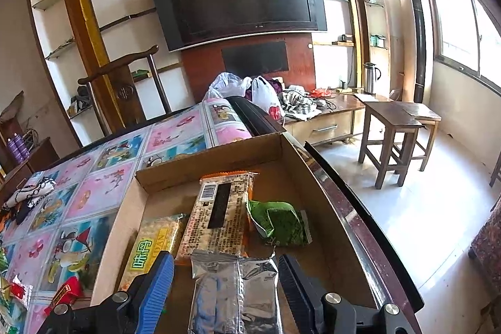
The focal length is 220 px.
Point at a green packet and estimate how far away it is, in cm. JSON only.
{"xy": [281, 226], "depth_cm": 17.1}
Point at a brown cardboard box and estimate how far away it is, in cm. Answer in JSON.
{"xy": [167, 188], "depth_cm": 28.8}
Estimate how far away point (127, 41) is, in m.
1.073
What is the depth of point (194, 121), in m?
0.445
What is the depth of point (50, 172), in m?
0.525
